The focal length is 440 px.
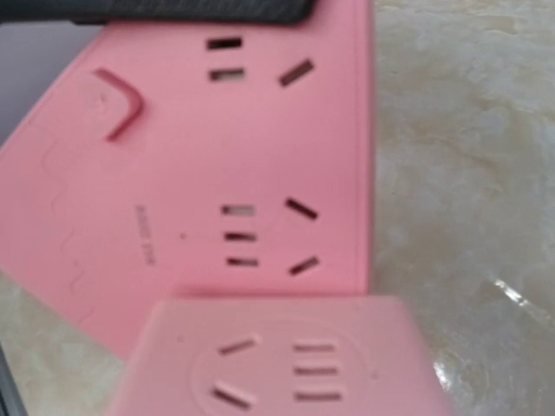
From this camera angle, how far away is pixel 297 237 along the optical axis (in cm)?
9.4

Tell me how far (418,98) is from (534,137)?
9.5cm

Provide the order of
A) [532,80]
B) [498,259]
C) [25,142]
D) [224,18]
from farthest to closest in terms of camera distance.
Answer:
[532,80], [498,259], [25,142], [224,18]

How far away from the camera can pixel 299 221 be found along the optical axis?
9.3 cm

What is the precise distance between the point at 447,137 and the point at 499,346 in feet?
0.511

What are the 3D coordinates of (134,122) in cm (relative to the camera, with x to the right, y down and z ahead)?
(-3.0, -1.9, 9.3)

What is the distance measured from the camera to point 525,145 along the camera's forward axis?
288mm

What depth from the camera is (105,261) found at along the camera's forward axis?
0.107m

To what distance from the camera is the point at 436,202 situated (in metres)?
0.285

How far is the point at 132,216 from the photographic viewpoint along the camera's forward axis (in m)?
0.101

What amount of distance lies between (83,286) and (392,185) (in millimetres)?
236

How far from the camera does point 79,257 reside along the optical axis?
109 millimetres

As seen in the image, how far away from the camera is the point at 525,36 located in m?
0.346

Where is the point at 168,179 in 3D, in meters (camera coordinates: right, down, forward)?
(-0.023, -0.006, 0.096)

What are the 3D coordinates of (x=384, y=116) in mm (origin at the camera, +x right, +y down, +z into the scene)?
(88, -72, 339)

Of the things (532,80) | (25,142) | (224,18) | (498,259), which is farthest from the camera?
(532,80)

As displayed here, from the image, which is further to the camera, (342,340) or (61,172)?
(61,172)

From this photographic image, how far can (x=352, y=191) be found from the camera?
88 millimetres

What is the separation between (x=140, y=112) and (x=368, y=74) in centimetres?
4.8

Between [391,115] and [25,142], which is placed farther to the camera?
[391,115]

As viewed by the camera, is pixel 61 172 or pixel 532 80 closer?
pixel 61 172

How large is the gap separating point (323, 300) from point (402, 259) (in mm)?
193
